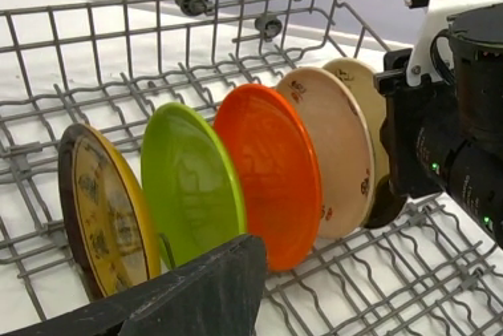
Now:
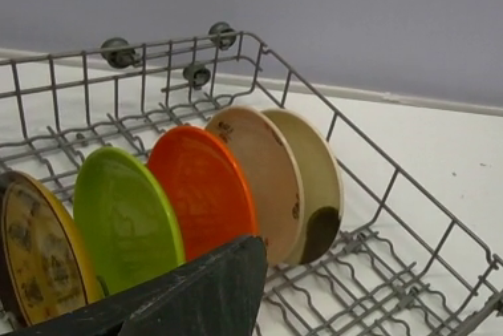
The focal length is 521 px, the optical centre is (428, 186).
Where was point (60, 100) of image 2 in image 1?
[133, 46]
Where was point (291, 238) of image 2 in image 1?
[356, 209]
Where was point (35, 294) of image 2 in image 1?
[101, 246]
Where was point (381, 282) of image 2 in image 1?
[444, 259]
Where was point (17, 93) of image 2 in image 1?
[92, 38]
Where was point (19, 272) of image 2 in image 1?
[87, 223]
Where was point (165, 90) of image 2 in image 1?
[235, 41]
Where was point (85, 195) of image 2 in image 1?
[152, 149]
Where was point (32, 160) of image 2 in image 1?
[105, 106]
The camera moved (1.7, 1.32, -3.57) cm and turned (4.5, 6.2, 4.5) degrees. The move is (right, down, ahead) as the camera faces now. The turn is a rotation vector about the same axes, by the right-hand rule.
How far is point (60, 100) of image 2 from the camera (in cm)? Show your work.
Same point in image 1: (133, 46)
Lens distortion: too large to triangulate
Depth ~ 55.7 cm
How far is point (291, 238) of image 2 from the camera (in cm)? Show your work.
Same point in image 1: (356, 209)
Lens distortion: small
Corrected for the turn = (356, 209) rotated by (-4.5, -6.2, -4.5) degrees = (300, 259)
Shift in y = 259 - 238 = 21 px
Pixels from centre = 259 - 186 = 73 px
Depth = (focal length * move down - pixels from centre * move ahead) / shift = (521 * 1.32 - 73 * (-3.57)) / 21 = (687.72 - (-260.61)) / 21 = 948.33 / 21 = 45.2 cm
